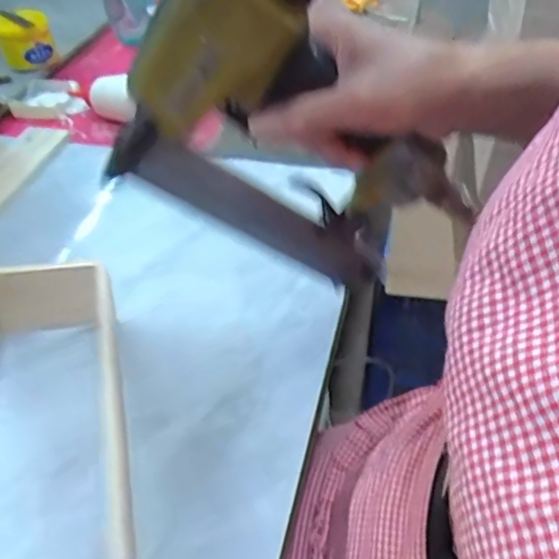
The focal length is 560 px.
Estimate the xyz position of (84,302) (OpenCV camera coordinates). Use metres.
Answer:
(-0.150, 0.018, 0.432)

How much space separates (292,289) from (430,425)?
163 millimetres

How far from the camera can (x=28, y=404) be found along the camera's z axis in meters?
0.405

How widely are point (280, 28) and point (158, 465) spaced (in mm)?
277

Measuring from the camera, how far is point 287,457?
0.372 meters

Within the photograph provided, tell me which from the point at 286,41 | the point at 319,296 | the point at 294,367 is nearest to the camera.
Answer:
the point at 286,41

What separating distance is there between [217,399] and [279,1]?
263mm

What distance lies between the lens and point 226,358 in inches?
17.06

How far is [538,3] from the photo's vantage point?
1.976 feet

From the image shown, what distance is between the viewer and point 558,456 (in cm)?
14.7

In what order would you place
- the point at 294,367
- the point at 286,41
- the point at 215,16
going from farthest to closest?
the point at 294,367, the point at 286,41, the point at 215,16

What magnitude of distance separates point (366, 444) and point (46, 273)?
0.928ft

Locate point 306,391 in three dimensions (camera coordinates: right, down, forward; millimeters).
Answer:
(20, 82, 406)

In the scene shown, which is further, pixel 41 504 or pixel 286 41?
pixel 41 504

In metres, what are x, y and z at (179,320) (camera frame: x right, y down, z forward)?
(-0.083, 0.034, 0.465)

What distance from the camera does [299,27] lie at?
11.23 inches

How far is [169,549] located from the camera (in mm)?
331

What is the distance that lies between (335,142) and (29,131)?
1.626 feet

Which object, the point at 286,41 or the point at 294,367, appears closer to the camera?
the point at 286,41

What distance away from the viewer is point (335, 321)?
1.471 feet

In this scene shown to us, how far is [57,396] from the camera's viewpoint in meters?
0.409

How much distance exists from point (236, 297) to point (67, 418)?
0.162 metres

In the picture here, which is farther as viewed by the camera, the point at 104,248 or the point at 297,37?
the point at 104,248
